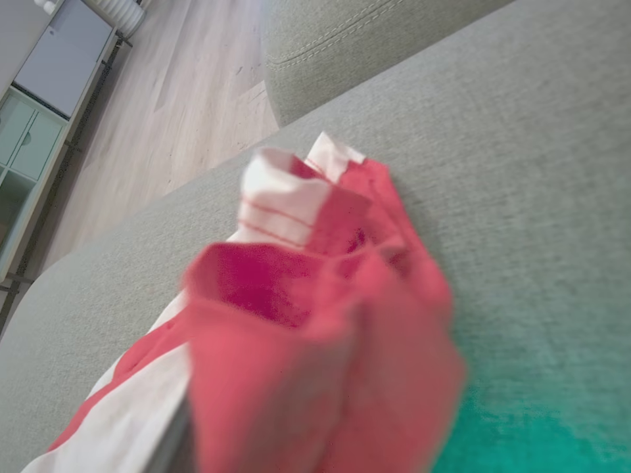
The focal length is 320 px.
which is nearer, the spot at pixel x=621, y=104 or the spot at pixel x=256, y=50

spot at pixel x=621, y=104

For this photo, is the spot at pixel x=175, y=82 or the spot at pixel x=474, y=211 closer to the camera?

spot at pixel x=474, y=211

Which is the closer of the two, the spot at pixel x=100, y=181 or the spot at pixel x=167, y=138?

spot at pixel x=167, y=138

